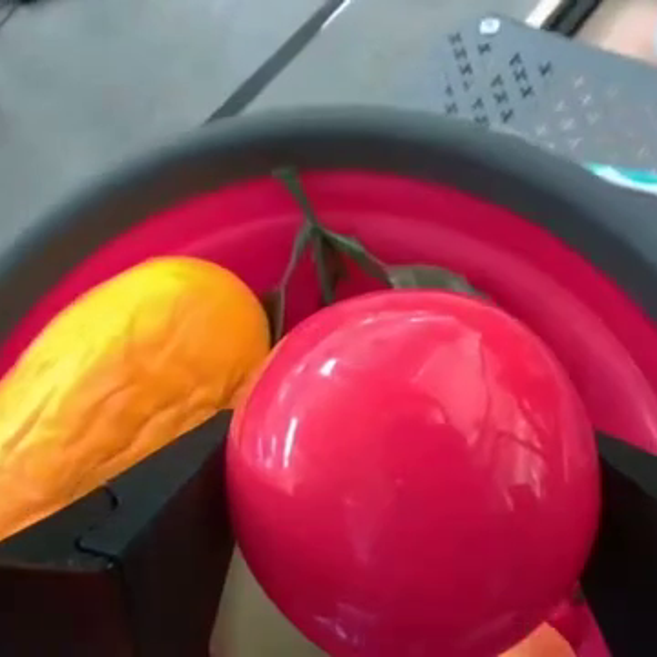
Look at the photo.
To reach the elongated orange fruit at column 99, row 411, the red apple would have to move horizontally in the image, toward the left.
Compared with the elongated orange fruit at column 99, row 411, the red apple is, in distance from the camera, closer.
